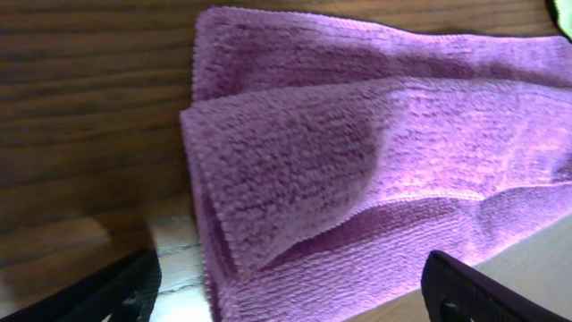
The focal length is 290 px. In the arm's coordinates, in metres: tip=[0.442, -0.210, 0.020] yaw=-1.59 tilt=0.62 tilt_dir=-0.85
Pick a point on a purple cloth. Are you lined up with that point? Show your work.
Purple cloth: pixel (378, 135)
Where the gripper would land if lowered vertically: (278, 258)
Gap right in the image: about 0.033 m
Gap up in the image: about 0.043 m
Image right, in the arm's axes = (cos(yaw), sin(yaw)) = (cos(-1.59), sin(-1.59)) = (-0.019, -1.000)
Image up, in the arm's axes = (-sin(yaw), cos(yaw)) = (1.000, -0.019)
Move = gap right * image right + gap up * image up = 0.033 * (-0.019, -1.000) + 0.043 * (1.000, -0.019) = (0.042, -0.034) m
New position = tip + move = (0.442, -0.210) + (0.042, -0.034) = (0.484, -0.244) m
Distance to move = sqrt(0.042^2 + (-0.034)^2) = 0.054 m
Lined up (within 0.02 m)? 0.054 >= 0.02, so no
